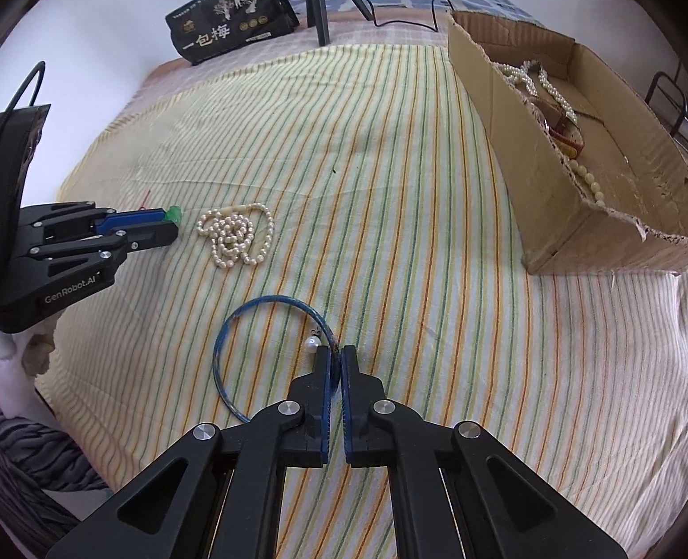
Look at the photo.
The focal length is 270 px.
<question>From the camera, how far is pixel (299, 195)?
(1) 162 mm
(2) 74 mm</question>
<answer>(1) 162 mm</answer>
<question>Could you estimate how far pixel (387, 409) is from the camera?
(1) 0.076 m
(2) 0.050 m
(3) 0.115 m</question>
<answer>(1) 0.076 m</answer>
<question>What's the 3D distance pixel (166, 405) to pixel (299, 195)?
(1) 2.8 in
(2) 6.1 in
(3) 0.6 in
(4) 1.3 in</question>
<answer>(2) 6.1 in</answer>
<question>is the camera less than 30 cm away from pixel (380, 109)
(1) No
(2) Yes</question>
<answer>(2) Yes</answer>
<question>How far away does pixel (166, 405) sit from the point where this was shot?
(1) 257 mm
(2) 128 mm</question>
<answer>(2) 128 mm</answer>
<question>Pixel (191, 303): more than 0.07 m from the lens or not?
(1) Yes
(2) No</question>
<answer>(1) Yes</answer>
